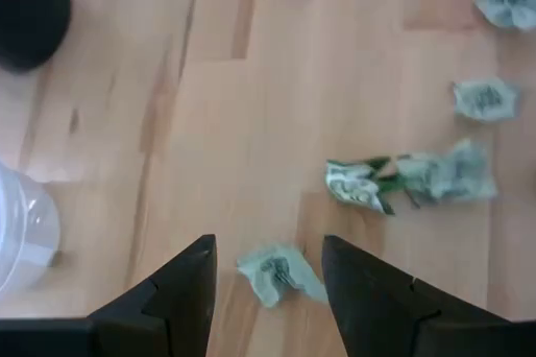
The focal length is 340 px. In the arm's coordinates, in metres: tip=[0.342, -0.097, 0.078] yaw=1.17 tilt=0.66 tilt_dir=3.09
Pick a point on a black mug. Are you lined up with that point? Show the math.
Black mug: pixel (5, 30)
Where the gripper would land if it went straight down: (295, 262)
Offset right in the picture ≈ -0.190 m
Offset up in the picture ≈ 0.161 m
Picture right, in the arm's axes = (cos(yaw), sin(yaw)) = (cos(1.17), sin(1.17)) = (0.390, 0.921)
Picture up, in the arm's axes = (-sin(yaw), cos(yaw)) = (-0.921, 0.390)
Move = offset right × picture right + offset up × picture up = -0.190 × (0.390, 0.921) + 0.161 × (-0.921, 0.390) = (-0.222, -0.112) m
Goal = tip + move = (0.342, -0.097) + (-0.222, -0.112) = (0.120, -0.209) m
Length of the move = √((-0.222)² + (-0.112)²) = 0.249 m
Lined up (within 0.02 m)? 0.249 ≥ 0.02, so no
